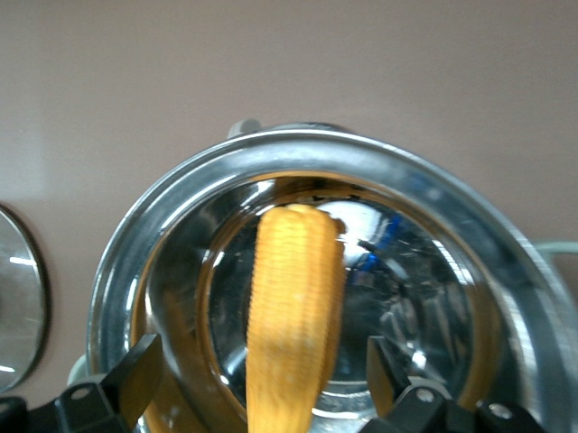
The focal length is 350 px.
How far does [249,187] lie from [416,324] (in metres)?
0.159

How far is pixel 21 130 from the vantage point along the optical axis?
393mm

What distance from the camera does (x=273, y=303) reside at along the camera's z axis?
0.629 feet

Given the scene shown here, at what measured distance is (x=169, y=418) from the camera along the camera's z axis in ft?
0.683

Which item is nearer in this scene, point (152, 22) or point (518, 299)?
point (518, 299)

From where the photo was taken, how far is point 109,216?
0.358 metres

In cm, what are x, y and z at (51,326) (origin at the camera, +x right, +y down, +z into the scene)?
(-26.9, 12.1, 38.8)

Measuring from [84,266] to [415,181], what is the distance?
1.183 ft

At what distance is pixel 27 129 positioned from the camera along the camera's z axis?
1.280 feet

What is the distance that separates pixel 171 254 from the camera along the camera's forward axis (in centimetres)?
20.0

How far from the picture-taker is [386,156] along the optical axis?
14.3 centimetres

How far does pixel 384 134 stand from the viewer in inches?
10.73

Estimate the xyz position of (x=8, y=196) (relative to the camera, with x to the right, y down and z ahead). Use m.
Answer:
(-0.329, -0.025, 0.402)

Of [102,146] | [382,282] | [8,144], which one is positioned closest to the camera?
[382,282]

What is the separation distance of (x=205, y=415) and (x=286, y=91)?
25.2 centimetres

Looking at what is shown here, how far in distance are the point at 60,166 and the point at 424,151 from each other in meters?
0.368

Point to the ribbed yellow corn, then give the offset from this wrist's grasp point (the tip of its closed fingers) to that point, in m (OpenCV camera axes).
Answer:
(294, 307), offset (0.013, -0.011, 0.026)

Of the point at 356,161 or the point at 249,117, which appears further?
the point at 249,117
